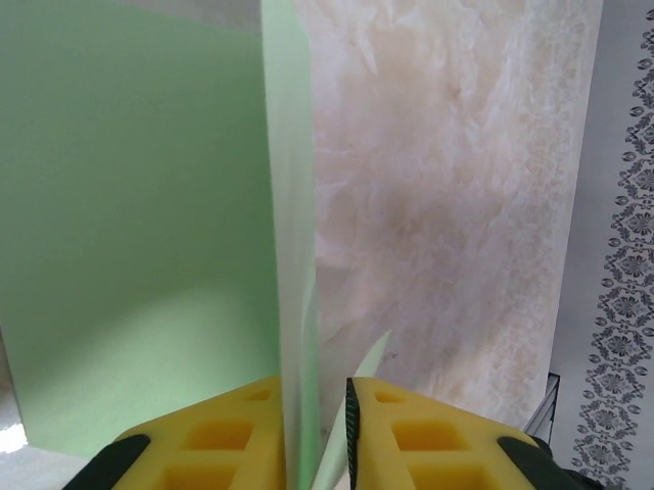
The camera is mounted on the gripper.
Operator: Which half of the photo could you skip when looking for the bright glare, right or left?
A: left
B: right
Robot: B: right
Operator: To tow the bright glare toward the nearer side edge of the picture, do you pull it right?
A: no
B: yes
Robot: A: no
